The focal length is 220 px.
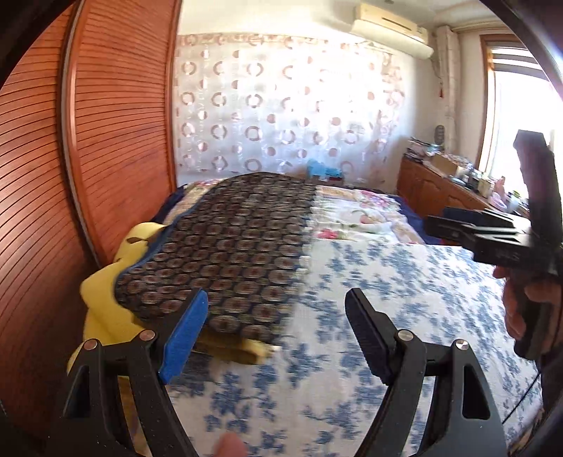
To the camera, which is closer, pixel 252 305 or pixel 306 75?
pixel 252 305

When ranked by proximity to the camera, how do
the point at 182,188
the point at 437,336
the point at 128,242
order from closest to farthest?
the point at 437,336, the point at 128,242, the point at 182,188

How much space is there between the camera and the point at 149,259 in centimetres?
19.9

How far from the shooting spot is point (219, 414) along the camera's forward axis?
5.30 inches

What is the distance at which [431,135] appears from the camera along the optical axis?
1.818 m

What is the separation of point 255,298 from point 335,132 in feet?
6.614

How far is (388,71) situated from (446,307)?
2.223 meters

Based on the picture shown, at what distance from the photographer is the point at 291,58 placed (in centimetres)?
148.3

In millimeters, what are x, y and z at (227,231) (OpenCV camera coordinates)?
(-59, 3, 236)

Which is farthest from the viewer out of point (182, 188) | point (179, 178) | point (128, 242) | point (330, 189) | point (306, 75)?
point (179, 178)

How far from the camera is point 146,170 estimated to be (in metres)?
0.790

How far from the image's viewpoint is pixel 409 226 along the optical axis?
1069mm

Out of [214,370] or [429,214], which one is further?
[429,214]

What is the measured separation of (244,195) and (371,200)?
1.215 metres

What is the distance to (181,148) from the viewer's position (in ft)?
6.052

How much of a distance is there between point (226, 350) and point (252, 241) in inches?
4.41

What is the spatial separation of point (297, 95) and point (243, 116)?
523 millimetres

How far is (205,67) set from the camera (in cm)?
146.8

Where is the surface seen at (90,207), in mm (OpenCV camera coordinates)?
(-563, -71, 452)

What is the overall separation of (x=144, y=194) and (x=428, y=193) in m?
2.078

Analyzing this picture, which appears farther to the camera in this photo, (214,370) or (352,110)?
(352,110)

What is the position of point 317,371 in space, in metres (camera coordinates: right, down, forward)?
(0.037, 0.144, 0.182)

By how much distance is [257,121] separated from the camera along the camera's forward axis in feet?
5.817
